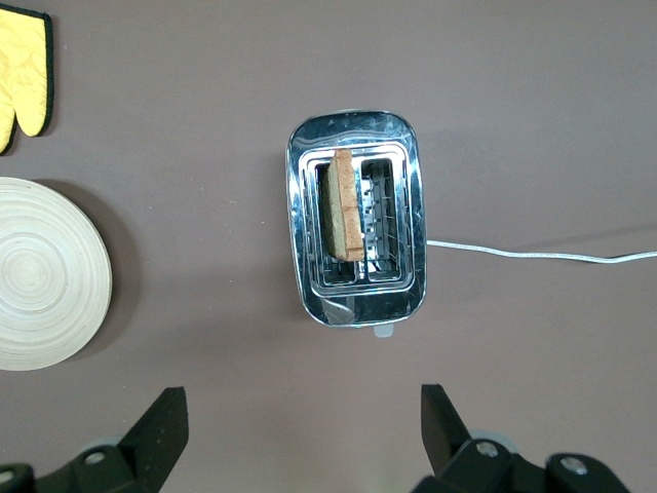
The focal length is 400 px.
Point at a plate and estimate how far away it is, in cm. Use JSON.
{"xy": [55, 271], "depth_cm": 62.8}
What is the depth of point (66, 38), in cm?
60.9
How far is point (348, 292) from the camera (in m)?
0.465
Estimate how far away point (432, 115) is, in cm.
61.7
